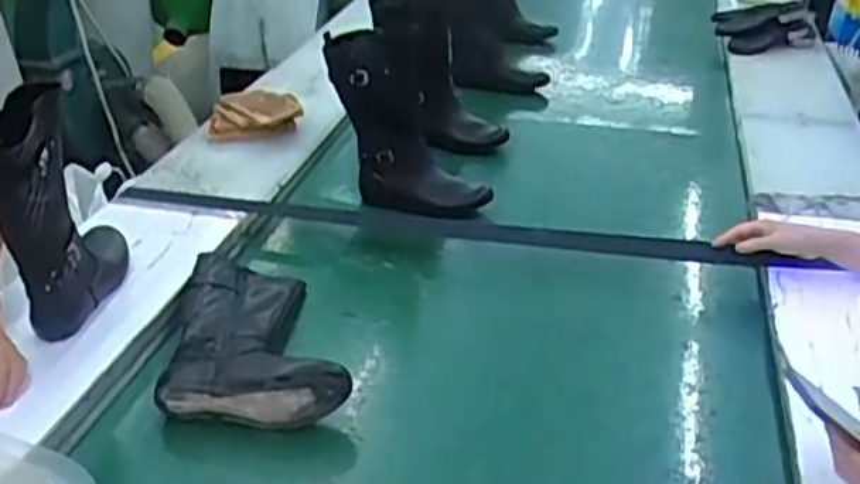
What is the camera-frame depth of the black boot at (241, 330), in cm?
126.2
